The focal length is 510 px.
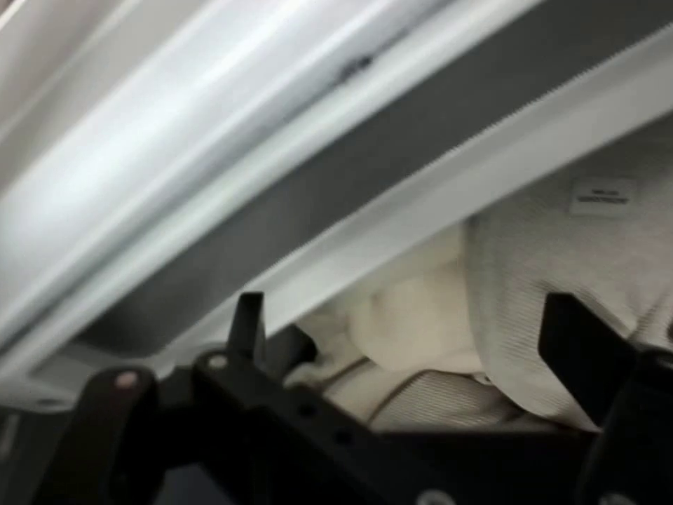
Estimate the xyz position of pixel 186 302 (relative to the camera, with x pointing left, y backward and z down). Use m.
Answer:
(0.062, -0.210, 0.021)

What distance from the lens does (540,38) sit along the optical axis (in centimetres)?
14.6

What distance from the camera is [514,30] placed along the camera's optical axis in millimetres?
141

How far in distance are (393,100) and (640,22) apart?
72mm

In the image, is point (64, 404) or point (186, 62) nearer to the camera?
point (186, 62)

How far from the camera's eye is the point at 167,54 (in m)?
0.15

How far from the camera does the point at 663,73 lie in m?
0.16

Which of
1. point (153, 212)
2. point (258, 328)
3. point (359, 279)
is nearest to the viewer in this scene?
point (258, 328)

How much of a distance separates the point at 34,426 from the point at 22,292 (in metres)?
0.09

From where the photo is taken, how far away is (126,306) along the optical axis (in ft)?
0.65

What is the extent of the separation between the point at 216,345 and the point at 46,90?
0.13 m

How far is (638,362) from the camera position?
122 mm

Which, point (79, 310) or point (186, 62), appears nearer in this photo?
point (186, 62)

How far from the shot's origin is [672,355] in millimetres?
121

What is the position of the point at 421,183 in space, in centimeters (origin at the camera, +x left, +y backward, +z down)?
(-3.1, -19.0, -2.5)

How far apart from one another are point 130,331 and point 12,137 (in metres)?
0.10

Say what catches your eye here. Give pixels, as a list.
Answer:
- white label (602,197)

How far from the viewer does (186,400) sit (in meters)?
0.11
